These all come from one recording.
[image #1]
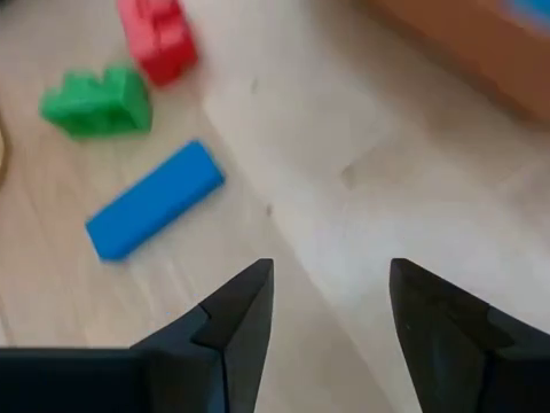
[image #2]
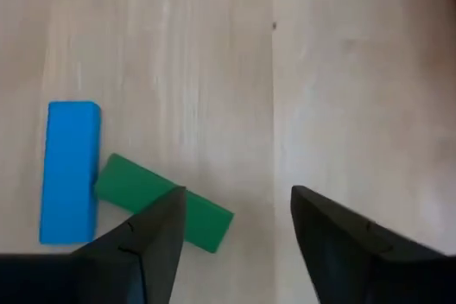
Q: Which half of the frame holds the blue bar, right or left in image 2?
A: left
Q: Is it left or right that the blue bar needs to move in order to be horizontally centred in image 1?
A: right
